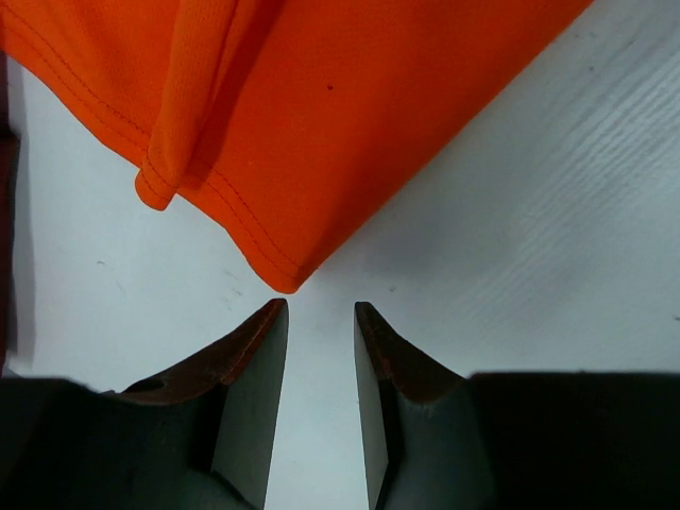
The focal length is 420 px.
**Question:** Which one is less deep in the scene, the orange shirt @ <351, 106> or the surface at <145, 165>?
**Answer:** the orange shirt @ <351, 106>

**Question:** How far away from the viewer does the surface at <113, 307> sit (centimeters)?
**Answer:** roughly 23.9 centimeters

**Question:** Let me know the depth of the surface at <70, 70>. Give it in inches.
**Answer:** roughly 6.0 inches

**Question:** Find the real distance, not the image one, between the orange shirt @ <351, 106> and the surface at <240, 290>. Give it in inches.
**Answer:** roughly 4.2 inches

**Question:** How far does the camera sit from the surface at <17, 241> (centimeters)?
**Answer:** roughly 23.6 centimeters

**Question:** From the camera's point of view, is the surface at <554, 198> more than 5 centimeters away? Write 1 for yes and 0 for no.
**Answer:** 1

